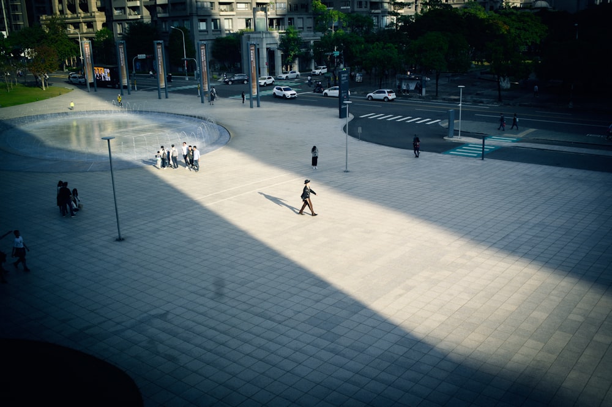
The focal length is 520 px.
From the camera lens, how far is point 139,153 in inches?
1485

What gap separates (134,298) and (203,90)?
175ft

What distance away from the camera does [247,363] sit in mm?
12930

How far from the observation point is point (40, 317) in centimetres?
1522

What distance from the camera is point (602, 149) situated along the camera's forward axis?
3788 centimetres

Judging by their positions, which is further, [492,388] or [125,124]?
[125,124]

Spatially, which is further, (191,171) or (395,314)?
(191,171)

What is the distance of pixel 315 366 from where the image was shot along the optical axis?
41.9ft

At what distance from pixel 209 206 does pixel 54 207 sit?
7.85 meters

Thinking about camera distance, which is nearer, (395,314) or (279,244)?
(395,314)

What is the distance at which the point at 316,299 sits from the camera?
16219mm

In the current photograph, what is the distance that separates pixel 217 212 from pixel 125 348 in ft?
38.6

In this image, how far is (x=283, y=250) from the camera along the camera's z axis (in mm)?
20109

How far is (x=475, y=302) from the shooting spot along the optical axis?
52.0 feet

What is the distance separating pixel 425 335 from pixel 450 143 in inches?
1146

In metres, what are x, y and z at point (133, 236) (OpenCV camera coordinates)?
(-7.28, 1.40, 21.84)

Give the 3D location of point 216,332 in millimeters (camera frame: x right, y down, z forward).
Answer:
(-2500, 3600, 14406)

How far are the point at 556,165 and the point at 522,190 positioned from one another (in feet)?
23.7

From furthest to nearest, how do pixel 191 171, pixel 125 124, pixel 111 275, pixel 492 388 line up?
pixel 125 124
pixel 191 171
pixel 111 275
pixel 492 388

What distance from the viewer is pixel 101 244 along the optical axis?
2105 centimetres

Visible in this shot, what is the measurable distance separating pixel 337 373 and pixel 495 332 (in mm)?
4756

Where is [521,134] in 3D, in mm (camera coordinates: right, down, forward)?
(18137, -5831, 43562)

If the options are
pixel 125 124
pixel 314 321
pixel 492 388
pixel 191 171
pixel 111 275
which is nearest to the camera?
pixel 492 388
